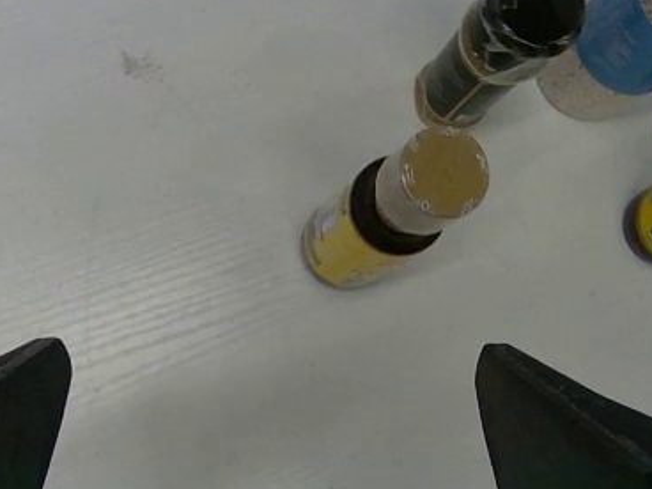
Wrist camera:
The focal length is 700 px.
Along the camera's viewing axis, the surface at (358, 410) is 0.34 meters out.
The estimated depth of the surface at (162, 381) from the camera is 0.32 meters.
In camera coordinates, the surface at (167, 163) has a depth of 0.34 meters.
